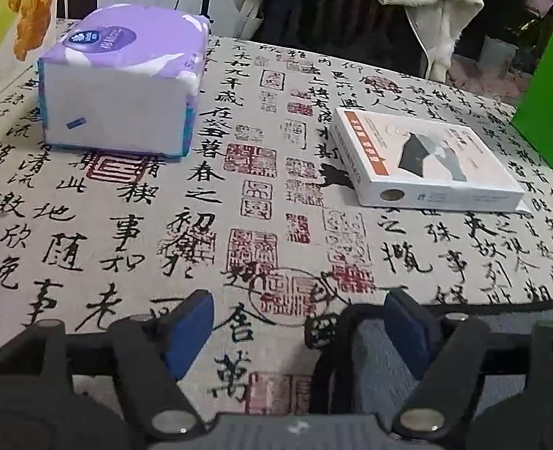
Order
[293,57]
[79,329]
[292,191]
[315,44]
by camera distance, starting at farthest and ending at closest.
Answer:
[315,44], [293,57], [292,191], [79,329]

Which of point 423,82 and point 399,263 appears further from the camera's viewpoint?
point 423,82

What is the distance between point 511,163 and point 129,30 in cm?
35.2

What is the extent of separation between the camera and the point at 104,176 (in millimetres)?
238

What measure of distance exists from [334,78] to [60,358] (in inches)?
15.96

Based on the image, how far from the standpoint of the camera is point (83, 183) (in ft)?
0.754

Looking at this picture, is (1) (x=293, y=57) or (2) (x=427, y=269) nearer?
(2) (x=427, y=269)

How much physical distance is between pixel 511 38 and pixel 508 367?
3.322 meters

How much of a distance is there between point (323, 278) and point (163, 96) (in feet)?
0.441

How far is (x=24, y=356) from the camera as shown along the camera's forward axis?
0.081 metres

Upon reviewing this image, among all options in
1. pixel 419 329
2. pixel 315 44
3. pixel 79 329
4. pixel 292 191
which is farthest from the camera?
pixel 315 44

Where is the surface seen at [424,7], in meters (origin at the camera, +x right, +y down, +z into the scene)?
(0.417, -0.613, 1.034)

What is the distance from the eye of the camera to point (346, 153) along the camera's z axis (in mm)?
292

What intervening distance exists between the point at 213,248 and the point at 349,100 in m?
0.240

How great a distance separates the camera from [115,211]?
0.219 m

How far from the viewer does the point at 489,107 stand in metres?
0.474

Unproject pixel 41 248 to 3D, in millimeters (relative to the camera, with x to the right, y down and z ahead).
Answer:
(-117, 13, 188)

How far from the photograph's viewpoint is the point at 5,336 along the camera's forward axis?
149mm

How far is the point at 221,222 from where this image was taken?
0.230 m

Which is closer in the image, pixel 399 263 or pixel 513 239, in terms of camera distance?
pixel 399 263

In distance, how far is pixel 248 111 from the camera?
13.06 inches

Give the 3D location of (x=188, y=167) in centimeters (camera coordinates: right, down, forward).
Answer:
(-5.6, -3.6, 26.1)

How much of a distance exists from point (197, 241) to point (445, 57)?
1175 millimetres
